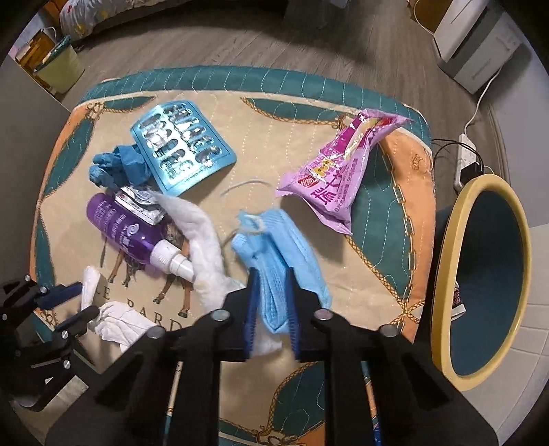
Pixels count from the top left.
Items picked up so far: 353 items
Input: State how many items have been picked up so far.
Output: 353 items have been picked up so far.
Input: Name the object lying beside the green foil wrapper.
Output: The foil pack is blue, not green; a crumpled dark blue item lies beside it.
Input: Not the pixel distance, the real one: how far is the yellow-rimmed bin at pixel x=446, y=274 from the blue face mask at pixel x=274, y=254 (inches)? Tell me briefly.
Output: Looks like 5.5 inches.
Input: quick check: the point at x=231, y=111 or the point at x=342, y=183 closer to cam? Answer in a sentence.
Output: The point at x=342, y=183 is closer to the camera.
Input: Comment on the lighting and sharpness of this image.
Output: The scene is evenly lit and mostly clear, with slight softness in places.
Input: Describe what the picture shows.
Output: A robot's dark gripper reaches over a patterned mat scattered with litter such as wrappers, a bottle, tissues and a face mask, with a round bin to the right.
